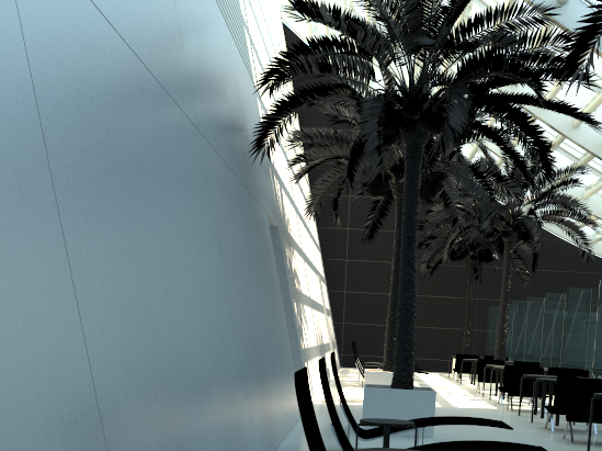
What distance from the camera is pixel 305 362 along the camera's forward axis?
18.3 meters

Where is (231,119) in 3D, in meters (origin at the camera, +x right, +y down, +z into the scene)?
(-0.87, -1.31, 13.02)

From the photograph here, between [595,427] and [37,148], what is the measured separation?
1216 cm

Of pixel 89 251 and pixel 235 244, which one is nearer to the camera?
pixel 89 251

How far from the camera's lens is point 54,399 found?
12.4ft

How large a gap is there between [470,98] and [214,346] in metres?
5.93

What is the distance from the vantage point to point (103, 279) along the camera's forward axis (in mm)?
4949

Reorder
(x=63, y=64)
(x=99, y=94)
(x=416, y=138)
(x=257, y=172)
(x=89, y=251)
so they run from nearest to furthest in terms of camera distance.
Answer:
1. (x=89, y=251)
2. (x=63, y=64)
3. (x=99, y=94)
4. (x=416, y=138)
5. (x=257, y=172)

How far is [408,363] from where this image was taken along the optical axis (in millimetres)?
13468

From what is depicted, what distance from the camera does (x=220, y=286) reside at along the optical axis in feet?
29.6

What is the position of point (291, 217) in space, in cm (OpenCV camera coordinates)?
(-22, -14, 2223)

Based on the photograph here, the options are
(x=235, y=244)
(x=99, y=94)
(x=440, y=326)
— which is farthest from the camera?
(x=440, y=326)

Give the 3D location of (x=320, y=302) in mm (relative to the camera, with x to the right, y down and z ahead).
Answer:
(601, 2348, 29964)

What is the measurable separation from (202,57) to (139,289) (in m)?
5.77

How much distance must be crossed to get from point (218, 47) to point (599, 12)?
5.48m

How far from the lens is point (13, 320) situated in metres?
3.57

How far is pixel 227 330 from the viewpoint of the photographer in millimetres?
8868

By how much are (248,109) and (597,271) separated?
25.3 metres

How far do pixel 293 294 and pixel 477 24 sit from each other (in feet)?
21.4

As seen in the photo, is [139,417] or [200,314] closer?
[139,417]

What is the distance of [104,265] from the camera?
5034mm

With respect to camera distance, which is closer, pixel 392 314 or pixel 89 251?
pixel 89 251

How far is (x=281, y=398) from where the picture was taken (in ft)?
41.0
